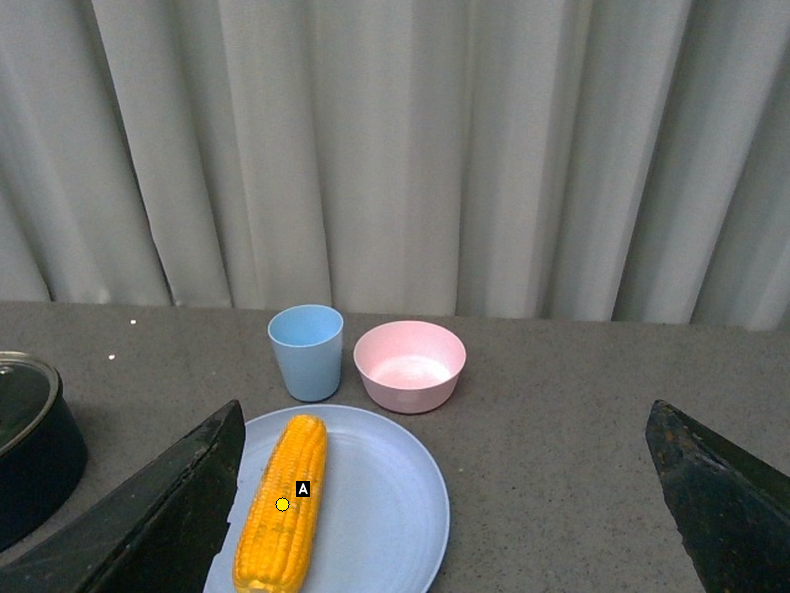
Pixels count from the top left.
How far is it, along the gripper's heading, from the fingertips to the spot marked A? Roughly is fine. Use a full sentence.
The spot marked A lies ahead of the gripper tips, along the gripper axis, by 6 inches.

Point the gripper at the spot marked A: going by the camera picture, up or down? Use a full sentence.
In the wrist camera image, pointing straight at the spot marked A requires the gripper to move down.

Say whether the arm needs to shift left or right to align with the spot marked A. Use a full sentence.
The side of the gripper that the spot marked A is on is the left.

